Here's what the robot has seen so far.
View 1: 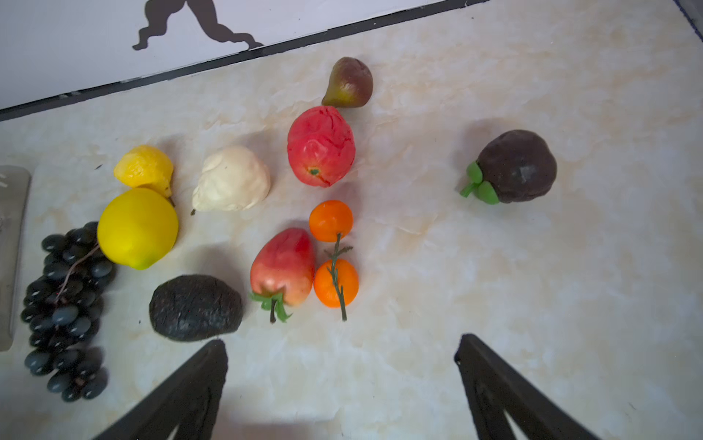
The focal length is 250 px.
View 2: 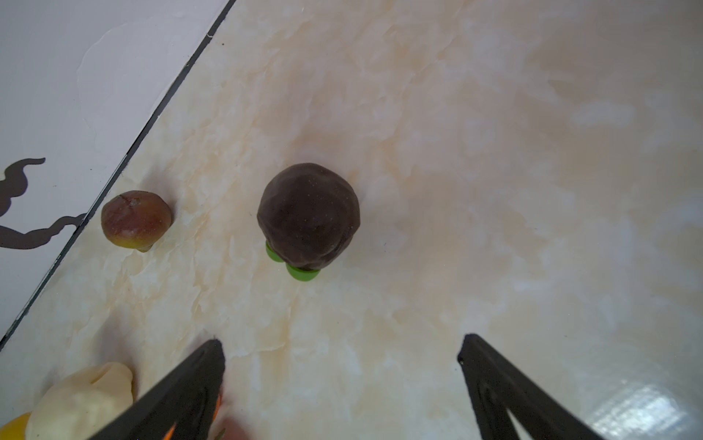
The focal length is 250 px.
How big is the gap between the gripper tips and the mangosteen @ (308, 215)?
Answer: About 6.2 cm.
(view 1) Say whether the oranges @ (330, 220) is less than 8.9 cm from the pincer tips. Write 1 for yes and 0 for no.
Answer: 0
